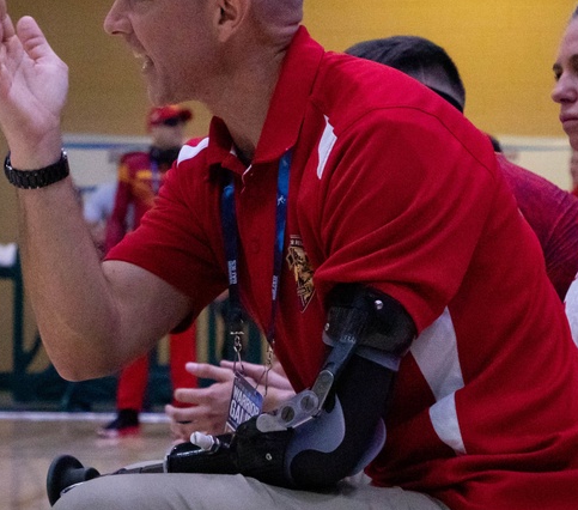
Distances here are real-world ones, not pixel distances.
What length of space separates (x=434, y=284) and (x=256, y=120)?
1.28 feet

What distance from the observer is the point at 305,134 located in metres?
1.51

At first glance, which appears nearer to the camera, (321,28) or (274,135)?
(274,135)

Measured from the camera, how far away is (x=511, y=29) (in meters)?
10.2

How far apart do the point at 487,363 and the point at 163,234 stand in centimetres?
56

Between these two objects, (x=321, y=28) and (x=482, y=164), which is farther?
(x=321, y=28)

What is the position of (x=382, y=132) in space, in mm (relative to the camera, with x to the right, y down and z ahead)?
(98, -129, 1402)

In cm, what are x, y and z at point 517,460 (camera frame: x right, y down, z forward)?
(24, 21, 139)

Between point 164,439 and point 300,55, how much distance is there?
6.06 metres

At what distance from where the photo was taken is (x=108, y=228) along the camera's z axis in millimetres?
7642

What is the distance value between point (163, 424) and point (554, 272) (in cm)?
592

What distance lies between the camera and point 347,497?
54.4 inches

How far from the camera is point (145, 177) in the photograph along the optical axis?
7.55 meters

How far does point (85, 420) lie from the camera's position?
28.4 feet

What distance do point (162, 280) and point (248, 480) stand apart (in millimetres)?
475

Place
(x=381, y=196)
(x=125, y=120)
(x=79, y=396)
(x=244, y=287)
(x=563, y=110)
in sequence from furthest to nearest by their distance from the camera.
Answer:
(x=125, y=120) → (x=79, y=396) → (x=563, y=110) → (x=244, y=287) → (x=381, y=196)

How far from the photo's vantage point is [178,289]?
71.3 inches

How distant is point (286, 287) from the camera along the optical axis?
153cm

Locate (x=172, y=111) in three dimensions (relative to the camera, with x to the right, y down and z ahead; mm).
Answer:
(-657, -811, 7601)

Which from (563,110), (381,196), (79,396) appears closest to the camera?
(381,196)

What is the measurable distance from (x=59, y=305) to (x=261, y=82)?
36 centimetres

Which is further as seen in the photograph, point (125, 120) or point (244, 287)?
point (125, 120)

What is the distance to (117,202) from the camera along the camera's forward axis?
768cm
